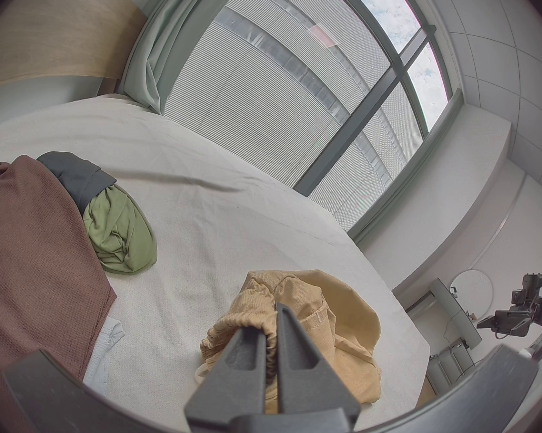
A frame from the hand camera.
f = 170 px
pixel (224,175) observed depth = 633mm
pixel (278,311) distance from lens = 76mm
depth of pixel (243,153) = 1186mm
Euclidean distance pixel (283,329) to pixel (225,163) = 805mm
estimated depth of pixel (409,151) = 1565mm
pixel (283,329) distance to camera = 64mm
pixel (243,153)–pixel (278,311) distance = 1240mm
camera depth of pixel (225,163) = 775mm
